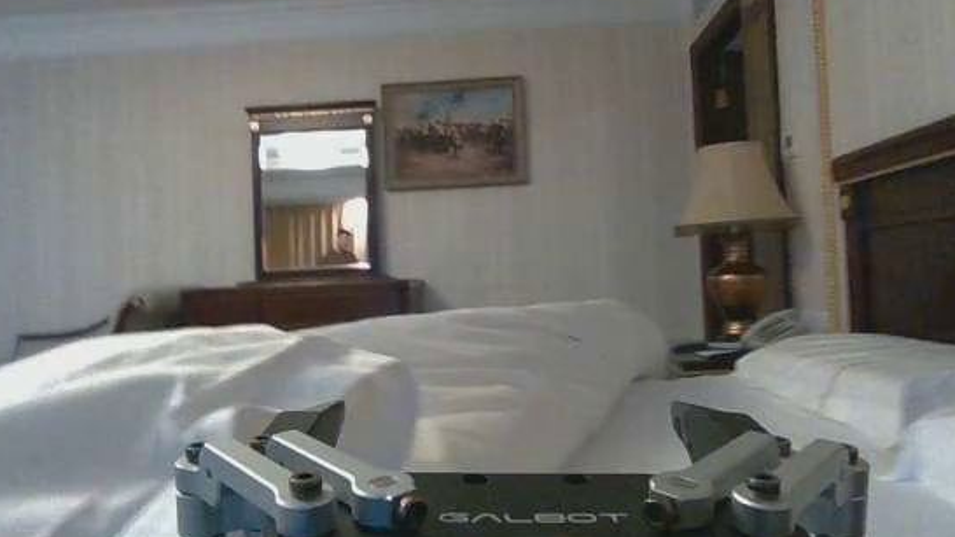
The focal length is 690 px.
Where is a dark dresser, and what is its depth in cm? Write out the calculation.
Pixel: (306, 303)
Endpoints: (184, 311), (420, 296)
Apparent size = √((420 - 184)² + (311 - 296)²) = 236 px
True size ≈ 116.5 cm
Depth = focal length × true size / apparent size = 690 × 116.5 / 236 = 340.6 cm
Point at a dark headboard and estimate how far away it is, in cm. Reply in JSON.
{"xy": [945, 198], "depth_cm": 155.7}
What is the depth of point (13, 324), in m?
3.919
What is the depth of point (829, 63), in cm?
216.4
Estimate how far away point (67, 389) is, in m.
0.323
